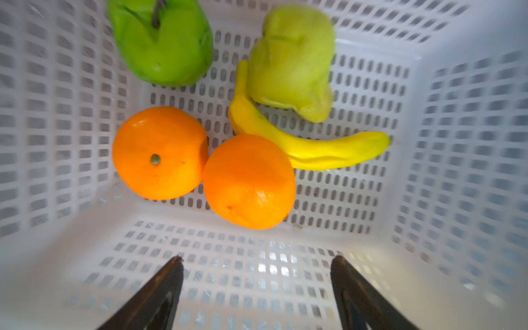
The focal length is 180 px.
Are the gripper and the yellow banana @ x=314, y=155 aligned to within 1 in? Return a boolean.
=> False
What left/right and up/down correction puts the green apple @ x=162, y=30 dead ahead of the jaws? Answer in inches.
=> Left 2.5 in, up 4.2 in
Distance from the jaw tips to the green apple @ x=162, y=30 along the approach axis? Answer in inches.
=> 3.3 in
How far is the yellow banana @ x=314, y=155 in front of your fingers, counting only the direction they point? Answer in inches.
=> 3.4 in
